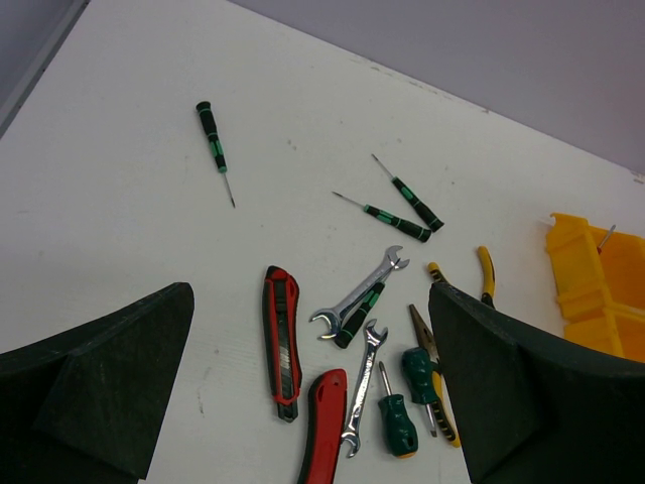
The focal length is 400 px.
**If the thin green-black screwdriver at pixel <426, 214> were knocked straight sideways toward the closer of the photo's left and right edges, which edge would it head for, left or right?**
right

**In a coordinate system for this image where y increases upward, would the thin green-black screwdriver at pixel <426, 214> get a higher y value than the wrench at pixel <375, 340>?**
yes

